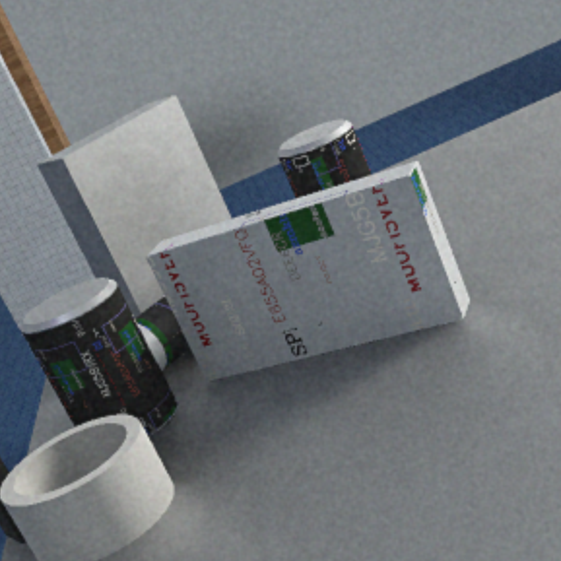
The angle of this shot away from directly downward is 73 degrees.
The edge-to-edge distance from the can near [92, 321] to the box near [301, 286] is 2.9cm.
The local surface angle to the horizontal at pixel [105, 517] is 90 degrees.
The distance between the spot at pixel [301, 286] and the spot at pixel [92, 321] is 14.7cm.
